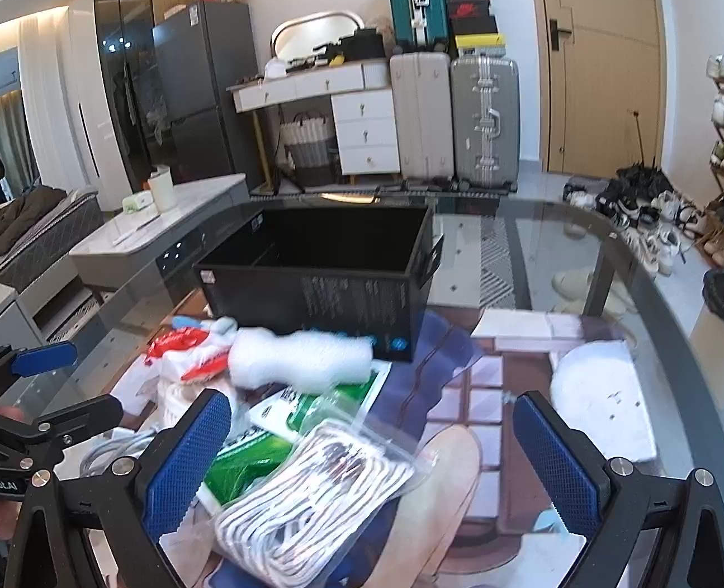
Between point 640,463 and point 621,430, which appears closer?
point 640,463

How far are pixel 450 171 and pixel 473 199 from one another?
134.6 centimetres

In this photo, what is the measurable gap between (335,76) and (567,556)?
6.425 feet

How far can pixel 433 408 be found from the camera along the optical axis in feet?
0.69

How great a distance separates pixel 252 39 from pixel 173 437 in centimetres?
267.2

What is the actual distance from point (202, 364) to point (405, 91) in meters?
1.73

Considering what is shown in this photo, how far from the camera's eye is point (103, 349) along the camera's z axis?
0.35 m

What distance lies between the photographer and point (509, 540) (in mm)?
130

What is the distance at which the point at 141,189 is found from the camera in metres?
2.44

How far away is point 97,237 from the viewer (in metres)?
1.00

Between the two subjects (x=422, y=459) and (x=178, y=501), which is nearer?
(x=178, y=501)

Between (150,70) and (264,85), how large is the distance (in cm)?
110.4

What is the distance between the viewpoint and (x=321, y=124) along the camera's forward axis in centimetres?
181.6

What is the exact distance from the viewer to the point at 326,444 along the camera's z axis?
0.554 feet

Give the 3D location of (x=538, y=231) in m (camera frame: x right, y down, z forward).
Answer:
(0.273, -0.099, 0.477)

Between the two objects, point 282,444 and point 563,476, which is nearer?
point 563,476

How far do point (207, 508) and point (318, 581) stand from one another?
7.4 cm

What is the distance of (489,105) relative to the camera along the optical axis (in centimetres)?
141.6

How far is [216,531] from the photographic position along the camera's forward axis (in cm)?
12.7

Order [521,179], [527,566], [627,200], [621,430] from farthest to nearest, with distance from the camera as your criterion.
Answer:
1. [521,179]
2. [627,200]
3. [621,430]
4. [527,566]

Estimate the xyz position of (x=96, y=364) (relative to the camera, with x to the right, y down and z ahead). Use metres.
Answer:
(-0.329, 0.086, 0.325)

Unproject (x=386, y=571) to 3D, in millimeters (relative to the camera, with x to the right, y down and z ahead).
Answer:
(11, 136, 128)

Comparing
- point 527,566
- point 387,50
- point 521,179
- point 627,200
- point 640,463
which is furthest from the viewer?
point 521,179
